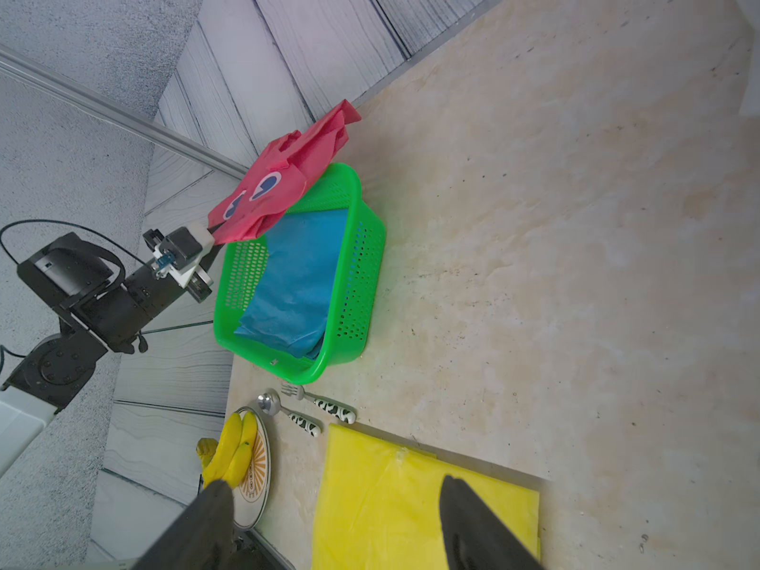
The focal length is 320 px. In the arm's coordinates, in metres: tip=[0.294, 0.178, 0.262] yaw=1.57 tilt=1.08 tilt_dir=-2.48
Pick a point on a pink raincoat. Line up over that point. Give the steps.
Pink raincoat: pixel (277, 190)
Where the gripper would land: (579, 437)
Error right in the image ≈ -0.227 m
Error up in the image ≈ 0.259 m
Image right, in the arm's axes = (cos(yaw), sin(yaw)) = (cos(1.57), sin(1.57)) = (0.001, 1.000)
Image up, in the arm's axes = (-sin(yaw), cos(yaw)) = (-1.000, 0.001)
Move = error right × image right + error up × image up = -0.227 × (0.001, 1.000) + 0.259 × (-1.000, 0.001) = (-0.259, -0.227) m
Goal = tip + move = (0.294, 0.178) + (-0.259, -0.227) = (0.035, -0.049) m
Length of the move = √((-0.259)² + (-0.227)²) = 0.344 m
Lined up already (within 0.02 m)? 0.344 ≥ 0.02, so no
